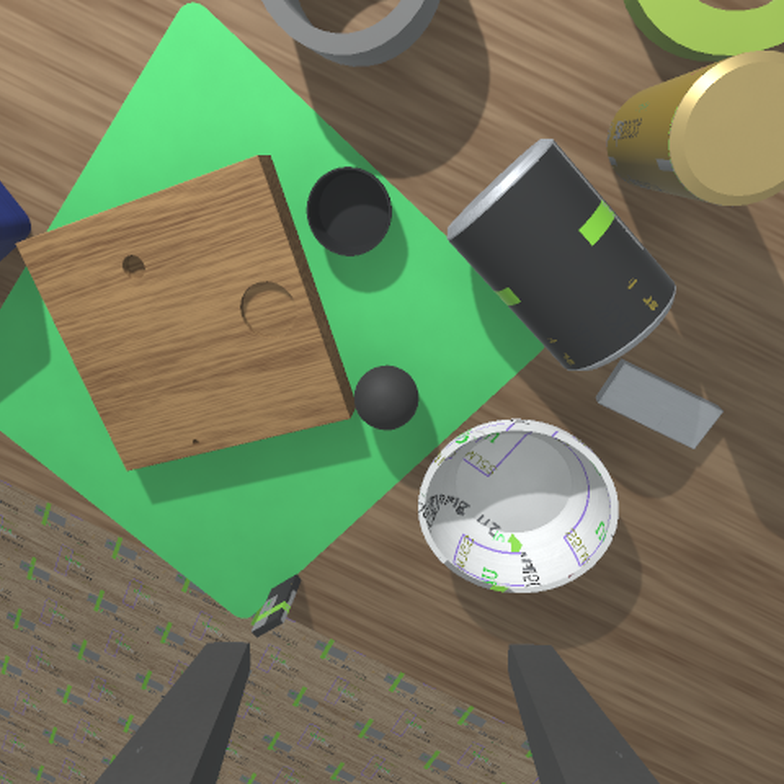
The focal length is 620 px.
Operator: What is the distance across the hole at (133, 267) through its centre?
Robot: Approx. 0.6 inches
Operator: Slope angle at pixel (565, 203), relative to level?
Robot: Approx. 34 deg
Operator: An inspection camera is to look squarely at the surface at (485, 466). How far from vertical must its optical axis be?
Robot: Approx. 0 deg
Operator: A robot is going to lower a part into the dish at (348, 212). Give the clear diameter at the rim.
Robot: Approx. 1.9 inches
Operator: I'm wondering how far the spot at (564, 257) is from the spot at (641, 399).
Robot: Approx. 5.2 inches
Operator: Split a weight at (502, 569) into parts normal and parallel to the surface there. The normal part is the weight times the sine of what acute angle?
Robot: Approx. 22 deg
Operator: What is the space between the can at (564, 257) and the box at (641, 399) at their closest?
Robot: Approx. 1.1 inches
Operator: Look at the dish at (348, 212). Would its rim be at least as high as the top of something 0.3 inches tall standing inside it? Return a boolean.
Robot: True
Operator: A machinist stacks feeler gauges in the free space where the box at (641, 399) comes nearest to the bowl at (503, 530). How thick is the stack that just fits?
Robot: Approx. 1.1 inches
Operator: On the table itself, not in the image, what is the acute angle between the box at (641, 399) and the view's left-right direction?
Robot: Approx. 25 deg
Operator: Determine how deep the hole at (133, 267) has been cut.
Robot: Approx. 0.3 inches
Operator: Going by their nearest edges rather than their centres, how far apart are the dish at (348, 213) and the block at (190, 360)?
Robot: Approx. 0.6 inches
